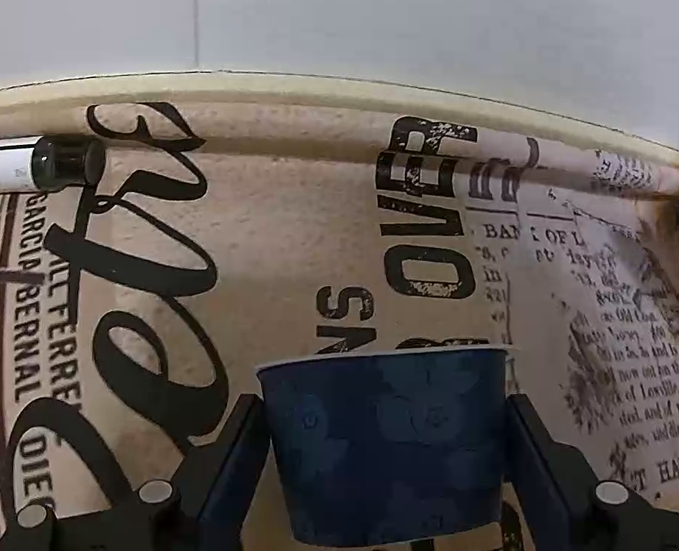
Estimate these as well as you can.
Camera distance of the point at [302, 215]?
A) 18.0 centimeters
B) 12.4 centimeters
A) 18.0 centimeters
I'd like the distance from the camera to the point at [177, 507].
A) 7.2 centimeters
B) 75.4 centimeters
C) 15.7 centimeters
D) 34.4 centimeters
A) 7.2 centimeters
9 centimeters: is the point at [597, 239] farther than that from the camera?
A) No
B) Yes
B) Yes
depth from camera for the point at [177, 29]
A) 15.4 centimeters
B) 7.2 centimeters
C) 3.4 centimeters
A) 15.4 centimeters
